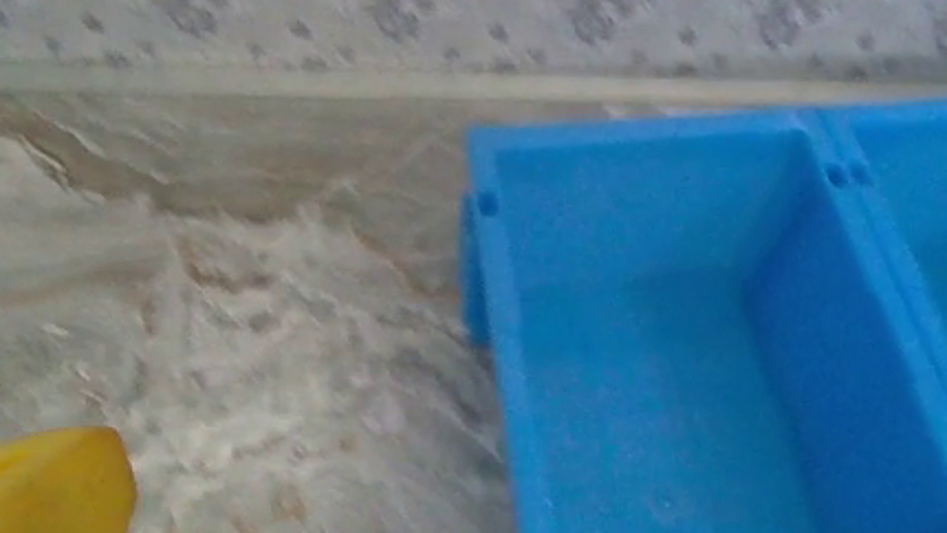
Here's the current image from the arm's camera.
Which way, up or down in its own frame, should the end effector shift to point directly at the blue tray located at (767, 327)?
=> You'd move down.
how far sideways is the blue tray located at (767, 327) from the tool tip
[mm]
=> 103mm to the right, roughly.
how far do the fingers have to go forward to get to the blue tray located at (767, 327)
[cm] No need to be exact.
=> Roughly 27cm ahead of the tips.
